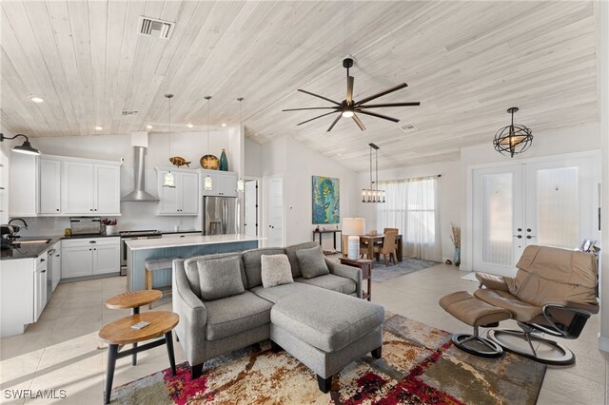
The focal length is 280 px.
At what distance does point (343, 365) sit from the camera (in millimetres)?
2195

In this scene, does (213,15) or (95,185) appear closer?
(213,15)

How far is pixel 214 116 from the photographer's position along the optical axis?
18.7 ft

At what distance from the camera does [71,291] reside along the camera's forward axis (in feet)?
14.9

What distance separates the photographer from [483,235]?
5941 mm

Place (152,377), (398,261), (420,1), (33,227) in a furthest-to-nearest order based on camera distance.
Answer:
1. (398,261)
2. (33,227)
3. (420,1)
4. (152,377)

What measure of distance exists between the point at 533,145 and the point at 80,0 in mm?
6668

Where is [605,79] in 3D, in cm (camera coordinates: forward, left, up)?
(275, -295, 121)

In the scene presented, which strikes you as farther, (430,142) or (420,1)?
(430,142)

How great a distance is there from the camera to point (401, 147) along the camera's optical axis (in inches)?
265

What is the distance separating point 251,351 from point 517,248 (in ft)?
17.8

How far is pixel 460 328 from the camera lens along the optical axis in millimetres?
3238

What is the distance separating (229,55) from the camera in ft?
10.8

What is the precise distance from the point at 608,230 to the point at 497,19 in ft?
7.86

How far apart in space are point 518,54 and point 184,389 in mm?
4893

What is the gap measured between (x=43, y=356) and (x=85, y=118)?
3.61 meters

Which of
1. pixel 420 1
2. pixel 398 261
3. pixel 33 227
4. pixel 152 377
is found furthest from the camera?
pixel 398 261

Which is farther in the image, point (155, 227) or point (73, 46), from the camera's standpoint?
point (155, 227)

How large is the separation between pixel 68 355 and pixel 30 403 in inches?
27.4

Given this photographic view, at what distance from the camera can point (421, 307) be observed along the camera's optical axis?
3934mm

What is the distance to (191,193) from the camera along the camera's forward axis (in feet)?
21.7

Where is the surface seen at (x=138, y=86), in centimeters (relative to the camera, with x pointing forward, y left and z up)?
(371, 220, 153)

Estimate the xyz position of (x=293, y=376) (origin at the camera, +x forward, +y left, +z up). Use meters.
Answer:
(2.30, 0.09, -1.42)
